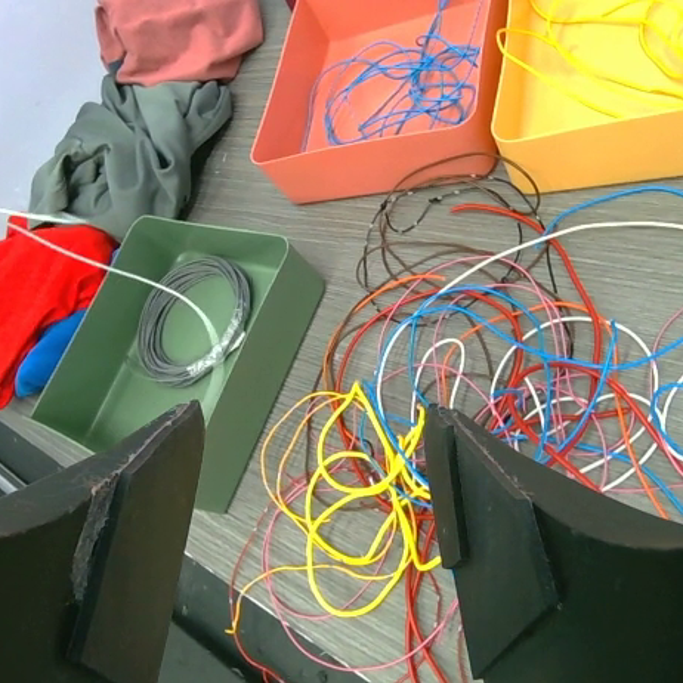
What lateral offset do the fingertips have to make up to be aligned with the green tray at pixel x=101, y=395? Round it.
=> 0.20 meters to the left.
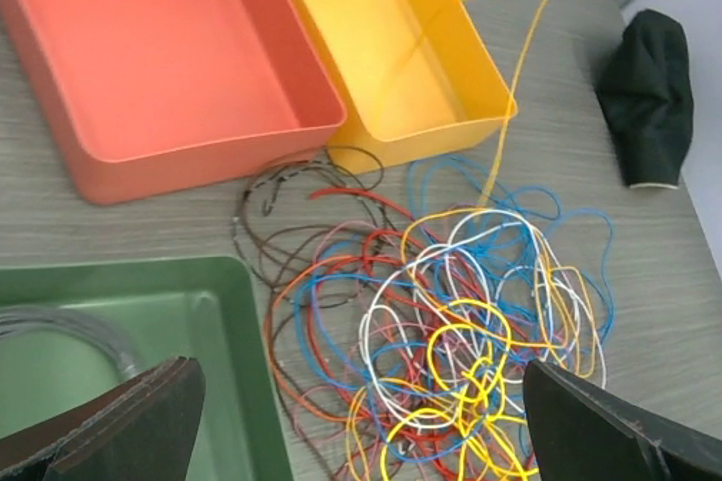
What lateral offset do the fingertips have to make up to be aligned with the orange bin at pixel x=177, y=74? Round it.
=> 0.14 meters to the left.
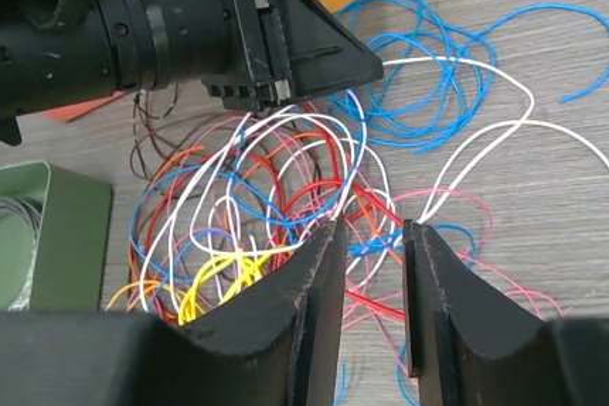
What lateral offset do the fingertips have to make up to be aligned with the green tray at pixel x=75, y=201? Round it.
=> 0.23 meters to the left.
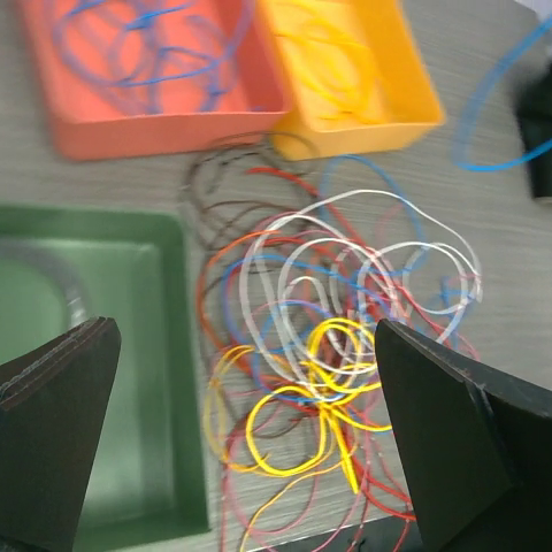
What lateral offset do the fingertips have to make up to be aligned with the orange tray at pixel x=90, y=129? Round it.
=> 0.10 meters to the left.
